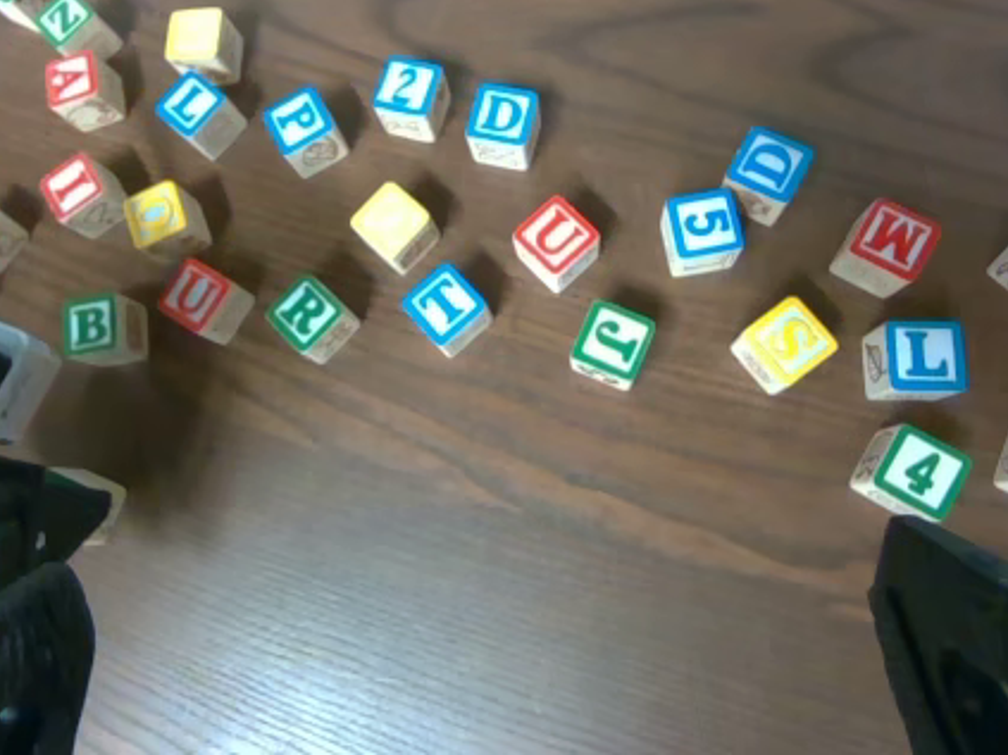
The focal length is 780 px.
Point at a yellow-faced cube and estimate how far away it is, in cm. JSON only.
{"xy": [785, 341], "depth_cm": 33.4}
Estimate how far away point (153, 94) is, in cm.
45.2
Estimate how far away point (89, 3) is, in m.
0.476
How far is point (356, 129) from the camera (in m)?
0.425
